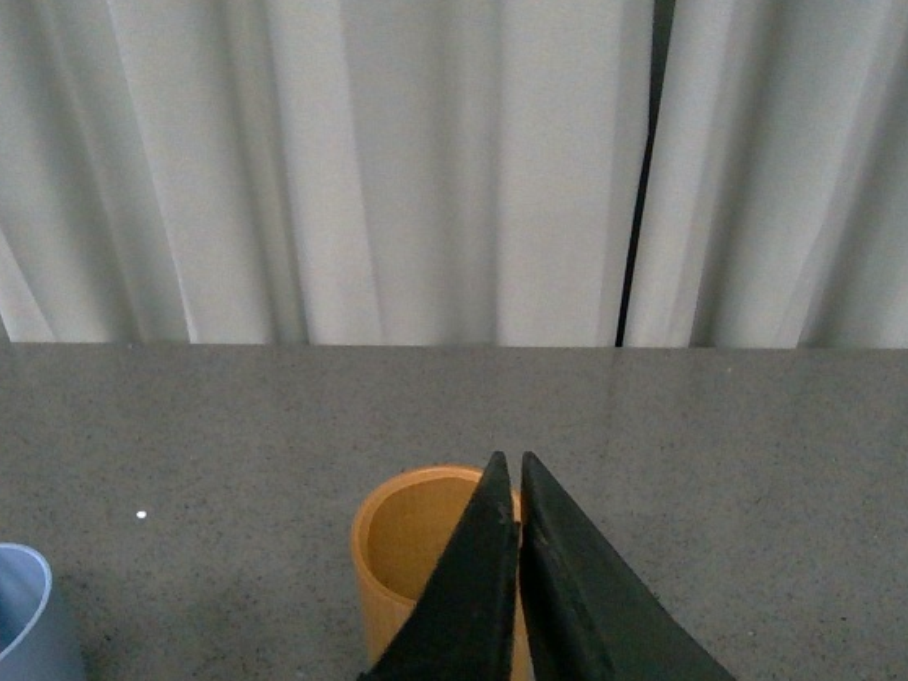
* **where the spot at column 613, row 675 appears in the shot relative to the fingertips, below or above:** Below.
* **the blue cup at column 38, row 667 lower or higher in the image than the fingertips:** Lower.
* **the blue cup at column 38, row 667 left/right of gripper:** Left.
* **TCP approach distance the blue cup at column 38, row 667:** 8.7 centimeters.
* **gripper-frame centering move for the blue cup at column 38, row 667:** Left 18.1 centimeters; down 19.3 centimeters.
